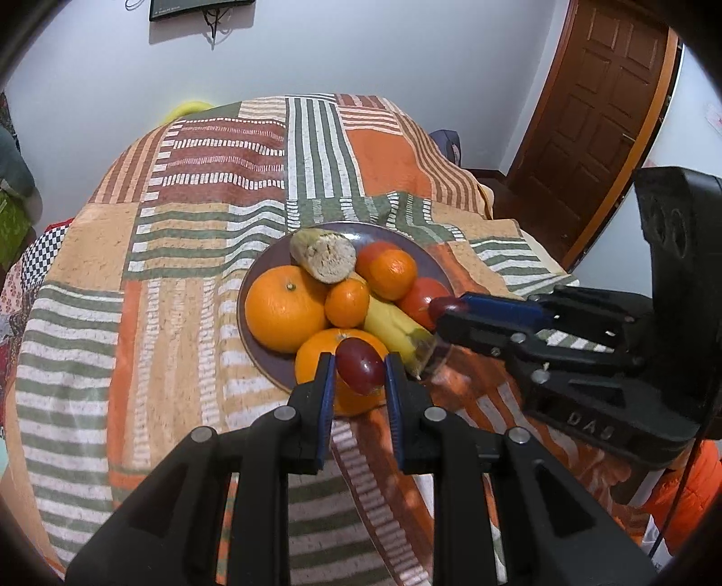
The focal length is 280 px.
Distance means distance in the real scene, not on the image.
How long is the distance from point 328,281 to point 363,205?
0.688 feet

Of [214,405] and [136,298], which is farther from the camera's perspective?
[136,298]

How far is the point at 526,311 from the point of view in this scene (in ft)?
0.440

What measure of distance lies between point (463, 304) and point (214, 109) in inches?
19.77

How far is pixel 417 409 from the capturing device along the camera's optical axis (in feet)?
0.270

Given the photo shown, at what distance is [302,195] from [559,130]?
2.015 metres

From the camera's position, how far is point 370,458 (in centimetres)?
16.2

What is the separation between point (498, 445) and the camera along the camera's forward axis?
6.3cm

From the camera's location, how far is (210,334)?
8.44 inches

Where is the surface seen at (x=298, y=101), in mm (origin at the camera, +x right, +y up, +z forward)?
(-123, 371, 441)

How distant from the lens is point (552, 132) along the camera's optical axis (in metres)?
1.377

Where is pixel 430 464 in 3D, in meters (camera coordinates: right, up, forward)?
(0.019, -0.048, 0.064)

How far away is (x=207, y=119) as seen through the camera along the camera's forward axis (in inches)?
13.18

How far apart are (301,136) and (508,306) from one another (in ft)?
1.358

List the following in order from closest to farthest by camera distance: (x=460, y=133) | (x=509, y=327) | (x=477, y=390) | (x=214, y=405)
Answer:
1. (x=509, y=327)
2. (x=214, y=405)
3. (x=477, y=390)
4. (x=460, y=133)

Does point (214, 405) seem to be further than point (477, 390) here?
No

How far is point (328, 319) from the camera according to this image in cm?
19.0

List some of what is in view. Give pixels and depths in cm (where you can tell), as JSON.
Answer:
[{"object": "yellow banana", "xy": [397, 331], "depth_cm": 19.2}, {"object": "brown door", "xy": [600, 112]}, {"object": "dark red plum", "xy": [359, 364], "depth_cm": 11.2}, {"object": "striped patchwork cloth", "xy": [189, 280], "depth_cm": 24.5}]
